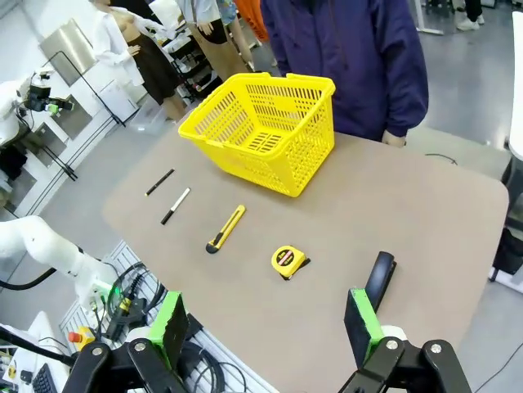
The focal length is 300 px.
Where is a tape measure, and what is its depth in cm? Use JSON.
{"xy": [289, 259], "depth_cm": 59.9}
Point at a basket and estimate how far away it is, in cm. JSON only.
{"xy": [264, 127], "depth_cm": 90.2}
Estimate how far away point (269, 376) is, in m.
0.489
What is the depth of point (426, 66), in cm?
216.8
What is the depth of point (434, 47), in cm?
229.2
